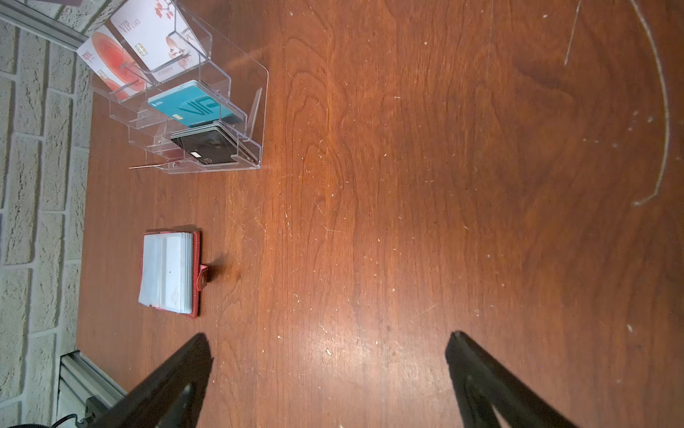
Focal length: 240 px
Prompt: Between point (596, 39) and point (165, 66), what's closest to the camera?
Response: point (596, 39)

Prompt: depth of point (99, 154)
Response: 21.3 in

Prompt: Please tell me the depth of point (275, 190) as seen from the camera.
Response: 10.0 in

